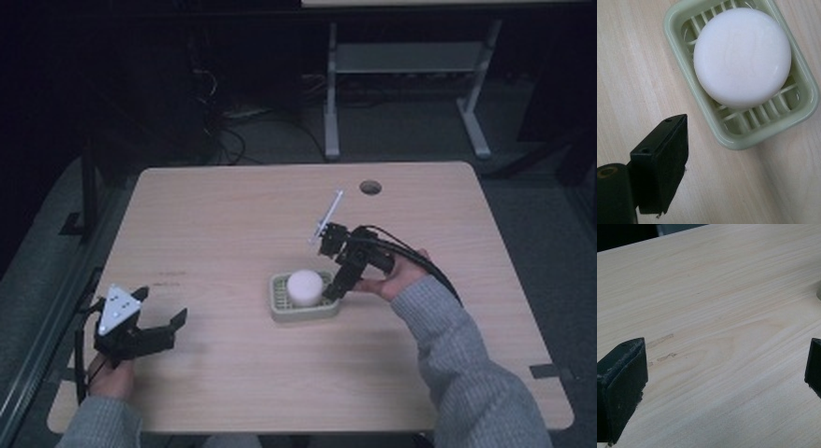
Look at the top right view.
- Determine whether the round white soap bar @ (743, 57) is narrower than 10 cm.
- Yep.
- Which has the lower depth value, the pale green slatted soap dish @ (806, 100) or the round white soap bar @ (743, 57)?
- Looks like the round white soap bar.
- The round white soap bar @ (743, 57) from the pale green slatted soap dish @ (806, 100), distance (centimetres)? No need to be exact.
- My estimate is 6 cm.
